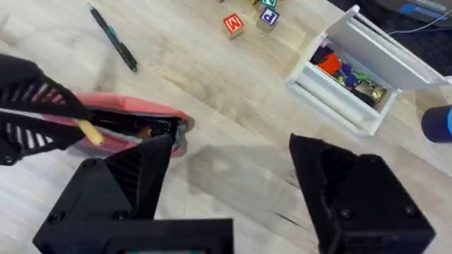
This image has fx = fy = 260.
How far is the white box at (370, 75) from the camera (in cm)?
42.7
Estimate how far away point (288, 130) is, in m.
0.490
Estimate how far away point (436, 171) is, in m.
0.521
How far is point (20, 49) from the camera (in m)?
0.443
